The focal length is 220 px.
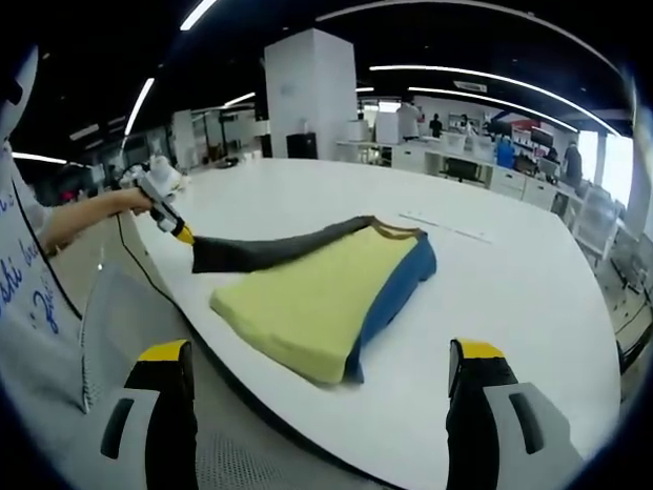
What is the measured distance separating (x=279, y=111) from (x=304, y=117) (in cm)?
51.0

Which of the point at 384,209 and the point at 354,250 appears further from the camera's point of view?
the point at 384,209

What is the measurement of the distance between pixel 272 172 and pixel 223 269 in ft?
2.97

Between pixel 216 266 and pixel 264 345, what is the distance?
0.779ft

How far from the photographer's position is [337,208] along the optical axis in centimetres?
67.8

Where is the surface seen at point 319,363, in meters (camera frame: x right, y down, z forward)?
(-0.008, 0.136, 0.230)

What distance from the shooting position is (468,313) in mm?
295

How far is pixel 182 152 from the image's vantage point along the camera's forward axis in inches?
201.39

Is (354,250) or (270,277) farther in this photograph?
(354,250)

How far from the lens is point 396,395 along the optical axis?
0.20 m

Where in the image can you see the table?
[515,299]

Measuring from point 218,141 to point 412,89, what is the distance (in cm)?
606.6

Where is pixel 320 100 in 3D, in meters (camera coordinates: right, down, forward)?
(-0.072, -1.942, 2.537)

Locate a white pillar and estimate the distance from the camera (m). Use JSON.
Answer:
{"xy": [309, 94], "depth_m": 2.536}

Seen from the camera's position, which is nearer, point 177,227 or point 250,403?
point 250,403

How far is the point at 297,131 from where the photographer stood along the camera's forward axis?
2.95 m

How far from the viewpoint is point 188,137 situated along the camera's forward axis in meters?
5.09

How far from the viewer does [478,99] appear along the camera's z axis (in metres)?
4.28

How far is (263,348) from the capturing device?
267 mm
